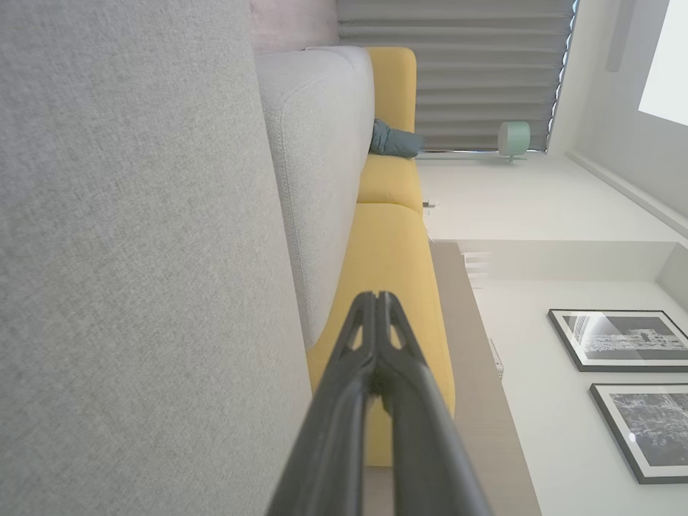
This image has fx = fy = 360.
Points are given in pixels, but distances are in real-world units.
The spot at (544, 246) and the spot at (338, 311) are 1.59 m apart.
Of the spot at (470, 103) and the spot at (683, 134), the one sitting further away is the spot at (470, 103).
The range from the camera to the spot at (338, 311) is 0.99 m.
The range from the camera to the spot at (544, 246) is 2.03 m.
distance from the spot at (470, 103) to the spot at (584, 190) is roughly 1.44 m
The z-distance from the camera to the spot at (584, 190) is 2.69 m.
